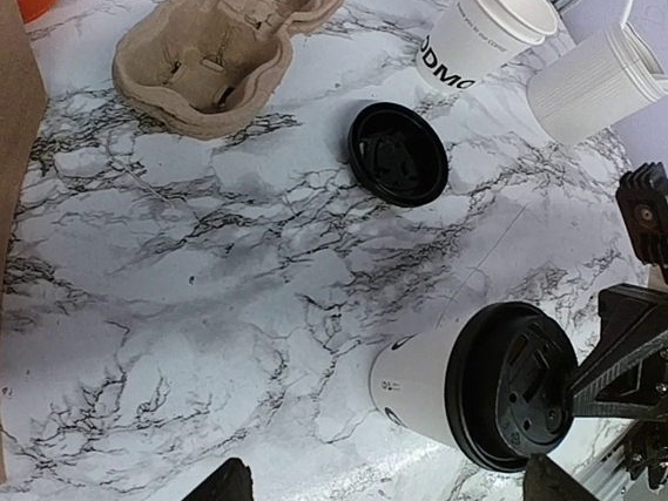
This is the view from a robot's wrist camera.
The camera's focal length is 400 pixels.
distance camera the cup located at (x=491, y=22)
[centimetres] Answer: Approx. 26.8 cm.
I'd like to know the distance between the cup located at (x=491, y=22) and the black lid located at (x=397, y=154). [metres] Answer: Approx. 0.138 m.
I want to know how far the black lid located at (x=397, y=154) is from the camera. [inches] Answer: Approx. 12.6 in.
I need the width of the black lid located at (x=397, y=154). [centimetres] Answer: Approx. 8.8 cm.
